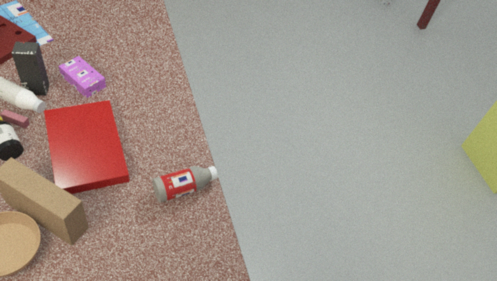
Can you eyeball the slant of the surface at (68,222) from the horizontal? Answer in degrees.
90
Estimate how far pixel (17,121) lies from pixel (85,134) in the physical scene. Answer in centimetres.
16
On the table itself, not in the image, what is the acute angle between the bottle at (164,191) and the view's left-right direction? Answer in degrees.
26
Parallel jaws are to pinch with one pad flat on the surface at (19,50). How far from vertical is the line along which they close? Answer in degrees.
2
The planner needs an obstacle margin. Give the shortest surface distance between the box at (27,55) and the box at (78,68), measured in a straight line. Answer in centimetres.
4
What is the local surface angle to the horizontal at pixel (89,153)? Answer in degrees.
0
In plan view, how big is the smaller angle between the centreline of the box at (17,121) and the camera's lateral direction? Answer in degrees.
19
